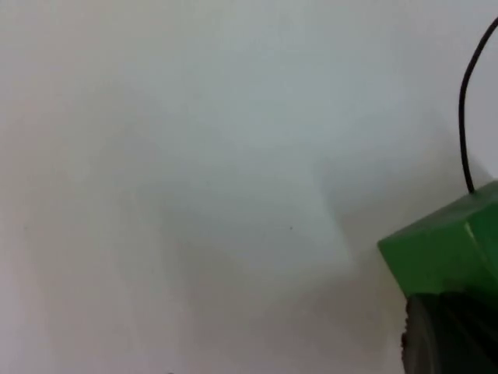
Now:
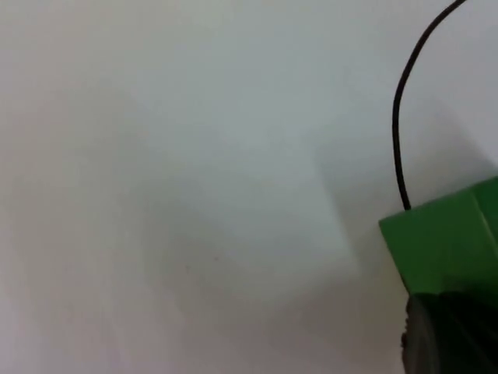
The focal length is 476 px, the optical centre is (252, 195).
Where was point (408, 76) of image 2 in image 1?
[472, 69]
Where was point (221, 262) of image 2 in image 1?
[294, 235]
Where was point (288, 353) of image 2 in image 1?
[355, 321]
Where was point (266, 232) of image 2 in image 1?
[336, 209]
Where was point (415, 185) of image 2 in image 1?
[477, 171]
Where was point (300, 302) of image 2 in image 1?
[367, 275]
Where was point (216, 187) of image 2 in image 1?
[290, 165]
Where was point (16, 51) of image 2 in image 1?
[110, 31]
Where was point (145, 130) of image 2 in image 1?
[226, 109]
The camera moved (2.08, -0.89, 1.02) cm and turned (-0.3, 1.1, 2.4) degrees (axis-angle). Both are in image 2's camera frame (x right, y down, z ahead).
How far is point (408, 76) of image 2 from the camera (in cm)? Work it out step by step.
Match in image 1: (472, 69)
Lens distortion: small
With the camera's turn undone = (472, 69) rotated by (0.3, -1.1, -2.4) degrees = (456, 59)
Parallax in x = 456 − 408 = 48 px
Pixels from centre = 456 − 252 = 204 px
Depth = (focal length × move right − pixels from centre × move ahead) ÷ parallax = (476 × 2.08 − 204 × 1.02) ÷ 48 = (990.08 − 208.08) ÷ 48 = 782 ÷ 48 = 16.3 cm
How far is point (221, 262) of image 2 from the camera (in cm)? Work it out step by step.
Match in image 1: (294, 235)
Lens distortion: small
With the camera's turn undone = (294, 235) rotated by (0.3, -1.1, -2.4) degrees = (286, 231)
Parallax in x = 286 − 221 = 65 px
Pixels from centre = 286 − 252 = 34 px
Depth = (focal length × move right − pixels from centre × move ahead) ÷ parallax = (476 × 2.08 − 34 × 1.02) ÷ 65 = (990.08 − 34.68) ÷ 65 = 955.4 ÷ 65 = 14.7 cm
